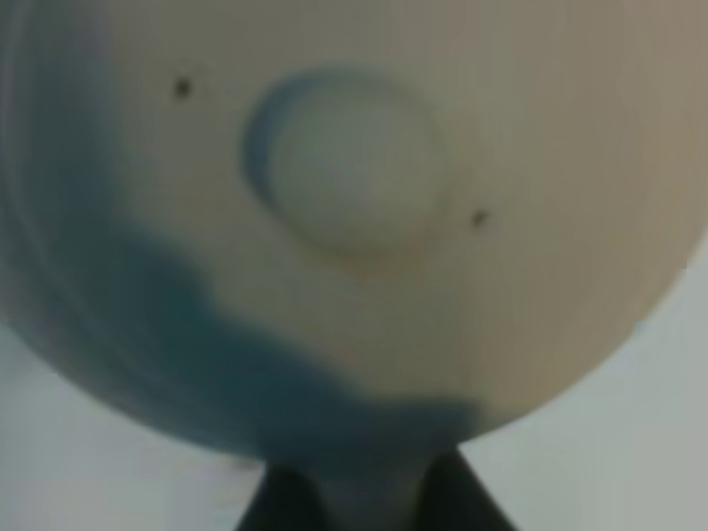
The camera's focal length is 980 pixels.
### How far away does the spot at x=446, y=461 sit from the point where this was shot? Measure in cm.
11.3 centimeters or so.

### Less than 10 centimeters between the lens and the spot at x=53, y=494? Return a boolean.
false

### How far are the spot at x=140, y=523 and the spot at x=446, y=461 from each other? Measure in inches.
Around 6.6 inches.

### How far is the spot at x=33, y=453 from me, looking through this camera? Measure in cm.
It's 23.0 centimeters away.

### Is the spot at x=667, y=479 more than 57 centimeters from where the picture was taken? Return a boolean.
false

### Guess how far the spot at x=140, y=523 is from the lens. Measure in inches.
Maybe 10.3 inches.

